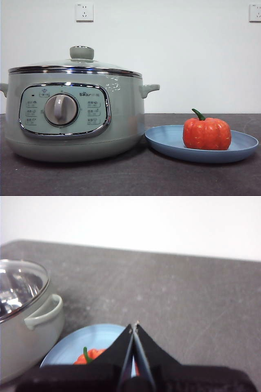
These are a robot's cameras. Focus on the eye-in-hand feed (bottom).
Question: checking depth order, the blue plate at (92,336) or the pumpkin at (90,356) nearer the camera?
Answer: the pumpkin

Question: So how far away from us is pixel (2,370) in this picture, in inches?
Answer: about 11.4 in

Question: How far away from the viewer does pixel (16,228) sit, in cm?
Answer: about 93.8 cm

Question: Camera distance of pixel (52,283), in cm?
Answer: about 37.1 cm

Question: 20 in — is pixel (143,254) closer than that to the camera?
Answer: no

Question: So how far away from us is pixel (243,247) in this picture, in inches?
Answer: about 27.0 in

